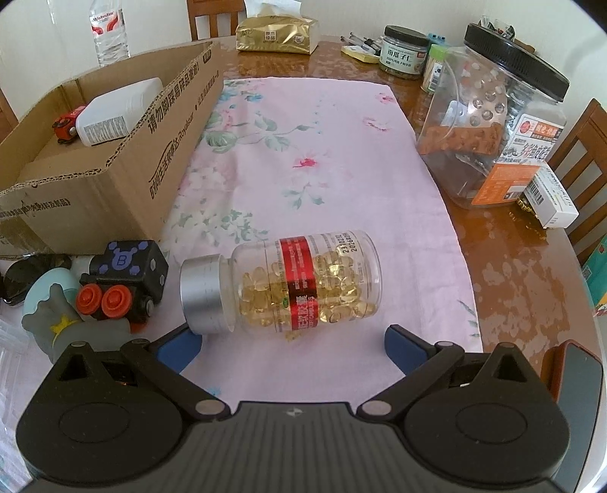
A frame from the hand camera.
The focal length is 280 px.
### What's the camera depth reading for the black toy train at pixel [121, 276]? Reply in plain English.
Its depth is about 0.135 meters.

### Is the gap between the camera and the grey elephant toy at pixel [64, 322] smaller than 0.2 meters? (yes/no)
Yes.

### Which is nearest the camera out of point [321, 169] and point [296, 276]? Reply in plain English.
Point [296, 276] is nearer.

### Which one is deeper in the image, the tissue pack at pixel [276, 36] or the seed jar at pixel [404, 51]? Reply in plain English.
the tissue pack

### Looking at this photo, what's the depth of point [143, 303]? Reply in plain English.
I'd say 0.139 meters.

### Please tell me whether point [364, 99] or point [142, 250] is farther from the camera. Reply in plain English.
Farther: point [364, 99]

